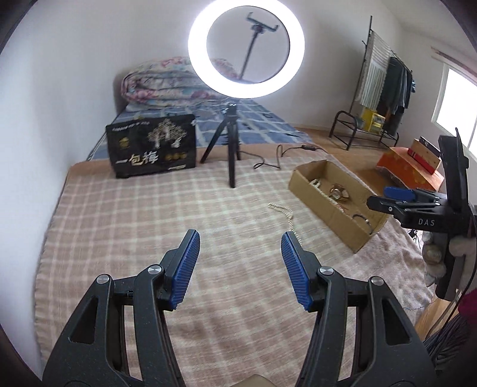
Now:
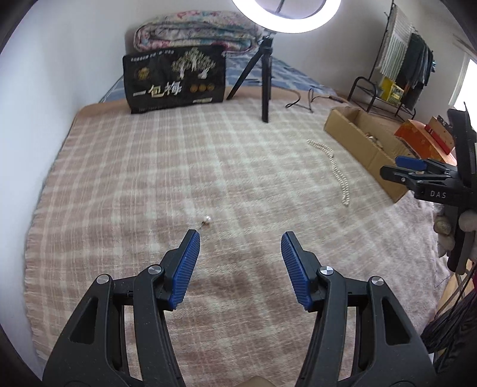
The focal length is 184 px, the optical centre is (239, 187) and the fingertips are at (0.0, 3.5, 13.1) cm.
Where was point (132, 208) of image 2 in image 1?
[120, 270]
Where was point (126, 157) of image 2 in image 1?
[113, 224]
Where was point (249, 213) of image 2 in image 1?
[207, 278]
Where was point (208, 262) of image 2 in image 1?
[186, 313]
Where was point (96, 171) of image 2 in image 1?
[90, 234]
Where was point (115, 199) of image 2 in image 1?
[107, 262]
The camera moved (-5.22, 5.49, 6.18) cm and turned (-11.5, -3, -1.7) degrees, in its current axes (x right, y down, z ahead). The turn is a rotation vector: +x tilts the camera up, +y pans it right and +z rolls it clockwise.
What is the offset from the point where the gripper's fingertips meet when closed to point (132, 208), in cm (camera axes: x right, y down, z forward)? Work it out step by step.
Match in image 1: (120, 270)
Lens distortion: too large to triangulate
Estimated depth ≈ 20.6 cm
Right of the camera ≈ -13.6 cm
Down from the camera ≈ 2.6 cm
From the fingertips = (right, down, depth) - fingertips = (-13.6, 2.6, 20.6) - (0.0, 3.5, 13.1) = (-13.6, -0.9, 7.5) cm
Between the fingers? no
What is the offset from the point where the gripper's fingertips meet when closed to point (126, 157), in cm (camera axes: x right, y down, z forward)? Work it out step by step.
Match in image 1: (113, 224)
Lens distortion: too large to triangulate
Estimated depth ≈ 26.3 cm
Right of the camera ≈ -18.9 cm
Down from the camera ≈ -5.1 cm
From the fingertips = (right, down, depth) - fingertips = (-18.9, -5.1, 26.3) - (0.0, 3.5, 13.1) = (-18.9, -8.6, 13.2) cm
Between the fingers? no
